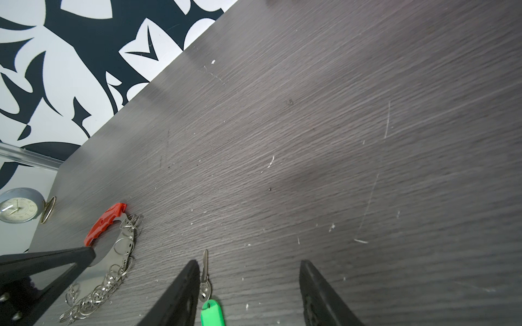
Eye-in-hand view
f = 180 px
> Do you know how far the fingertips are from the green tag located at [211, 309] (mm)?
90 mm.
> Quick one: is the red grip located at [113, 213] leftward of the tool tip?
Yes.
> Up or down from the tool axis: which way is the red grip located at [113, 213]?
Down.
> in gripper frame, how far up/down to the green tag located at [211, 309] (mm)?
Down 82 mm.
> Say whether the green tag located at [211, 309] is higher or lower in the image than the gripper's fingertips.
Lower.
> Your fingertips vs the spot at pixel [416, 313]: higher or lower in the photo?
Higher.
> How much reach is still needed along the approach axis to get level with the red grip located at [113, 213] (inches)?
6.8 in.
